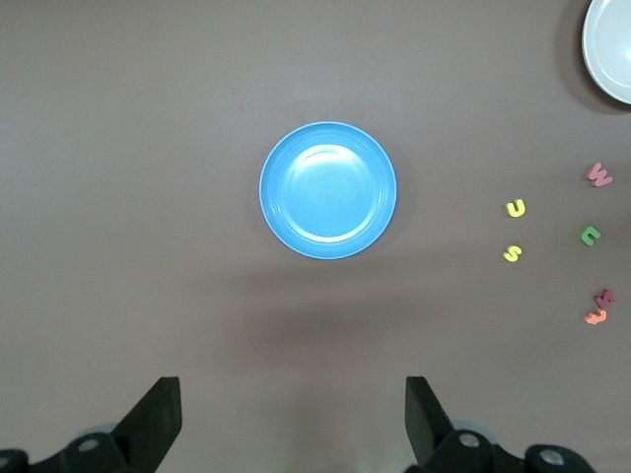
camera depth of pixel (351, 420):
64 cm.
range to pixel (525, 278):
59 cm.
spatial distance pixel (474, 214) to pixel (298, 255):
27 cm.
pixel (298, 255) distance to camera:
59 cm.
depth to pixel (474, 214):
58 cm.
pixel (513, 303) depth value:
60 cm.
